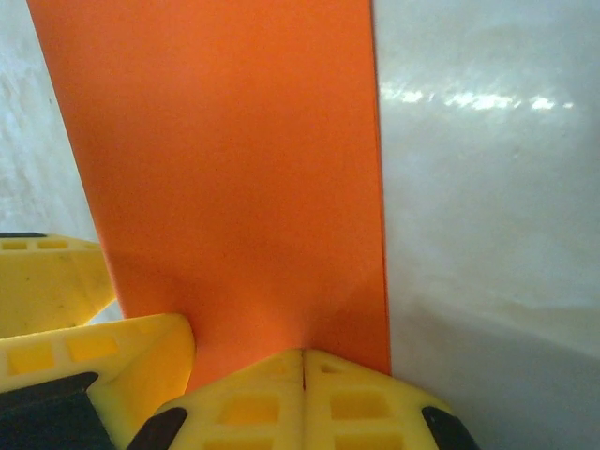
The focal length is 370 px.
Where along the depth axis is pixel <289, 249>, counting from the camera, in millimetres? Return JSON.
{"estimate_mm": 81}
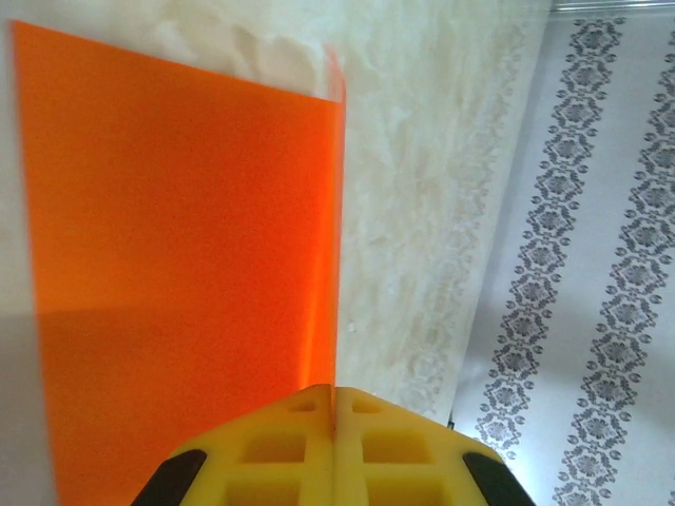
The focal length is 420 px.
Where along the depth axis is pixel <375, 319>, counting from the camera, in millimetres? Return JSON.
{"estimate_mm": 244}
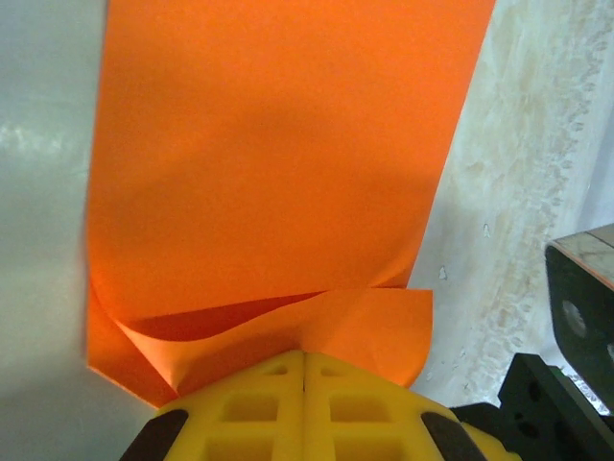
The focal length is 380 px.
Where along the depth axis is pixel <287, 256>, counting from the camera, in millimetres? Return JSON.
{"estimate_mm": 83}
